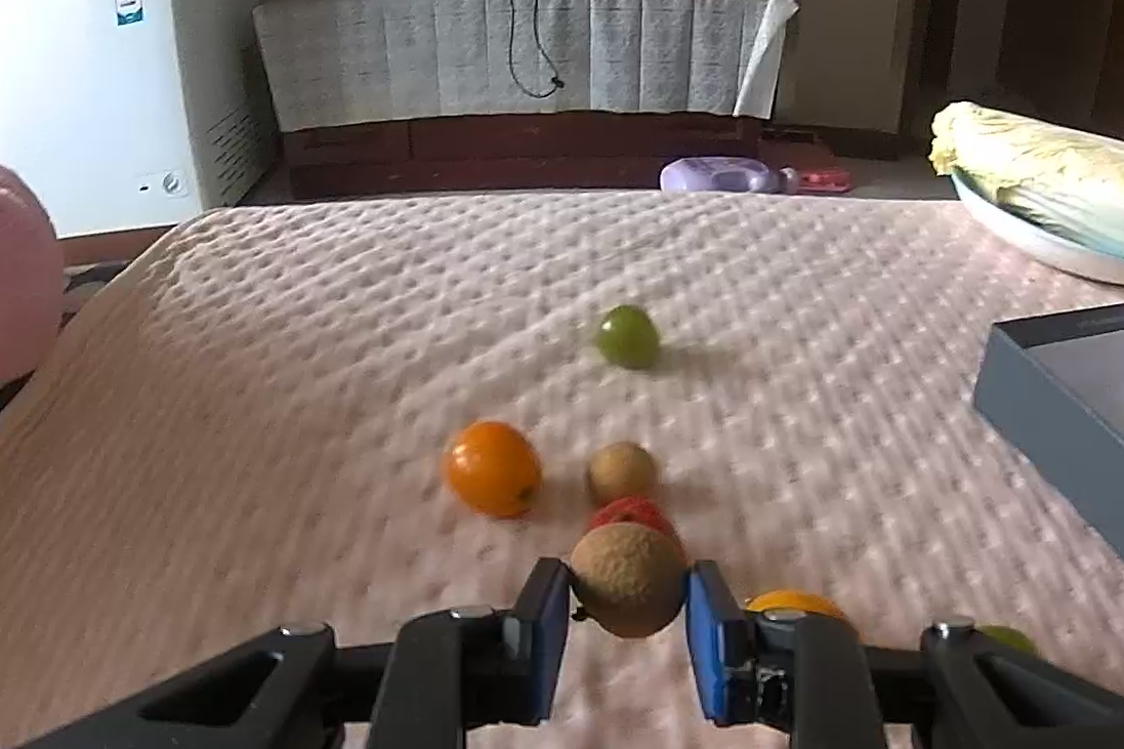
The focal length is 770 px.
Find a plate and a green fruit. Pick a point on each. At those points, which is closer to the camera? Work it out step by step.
Plate: at (1090, 260), depth ≈ 41.8 cm
Green fruit: at (627, 338), depth ≈ 33.3 cm
Compare the depths: 33.3 < 41.8
Answer: green fruit
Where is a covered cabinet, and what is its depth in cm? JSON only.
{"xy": [518, 44], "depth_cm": 155.7}
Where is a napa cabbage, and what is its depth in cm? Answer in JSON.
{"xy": [1059, 189], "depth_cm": 45.6}
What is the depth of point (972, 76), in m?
3.133
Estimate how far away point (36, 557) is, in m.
0.223
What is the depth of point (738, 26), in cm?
154.8
